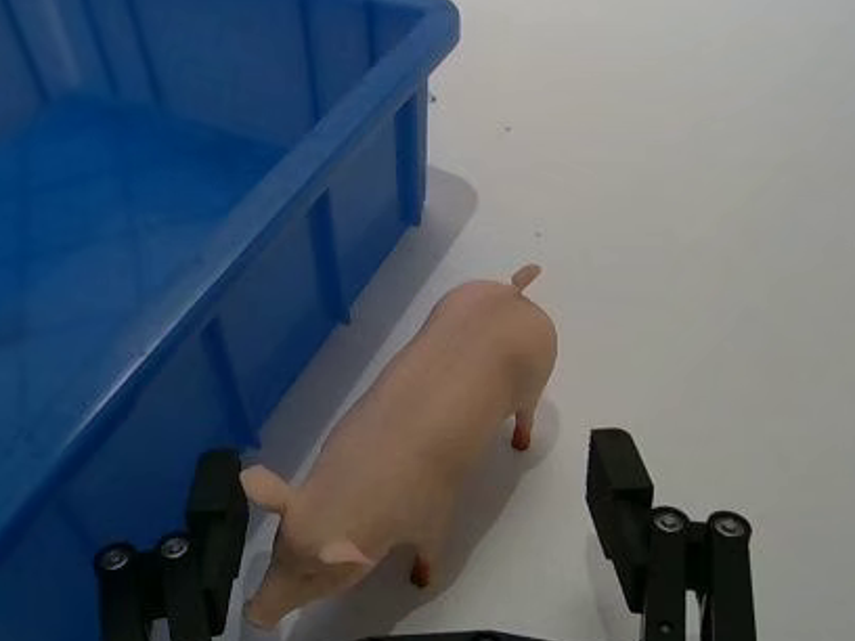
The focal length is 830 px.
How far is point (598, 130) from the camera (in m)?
0.316
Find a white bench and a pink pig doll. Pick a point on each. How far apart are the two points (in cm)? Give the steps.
White bench: at (774, 168), depth ≈ 29.6 cm
Pink pig doll: at (449, 388), depth ≈ 17.8 cm
Gap in the image plane ≈ 13.9 cm
Depth gap = 29.6 - 17.8 = 11.8 cm
Distance = √(gap in the image plane² + depth gap²) = √(13.9² + 11.8²) = 18.2 cm
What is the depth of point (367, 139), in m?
0.207
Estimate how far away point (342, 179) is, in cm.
21.4
